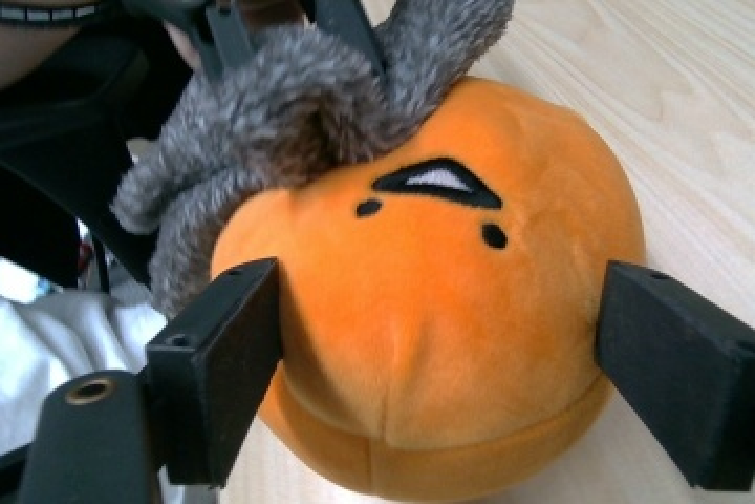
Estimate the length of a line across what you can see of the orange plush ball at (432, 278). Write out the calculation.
True size ≈ 8.0 cm
Edges: (369, 164), (540, 470)
Apparent size = √((540 - 369)² + (470 - 164)²) = 351 px
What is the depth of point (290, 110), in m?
0.105
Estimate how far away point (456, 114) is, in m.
0.106
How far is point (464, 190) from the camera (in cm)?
9.3
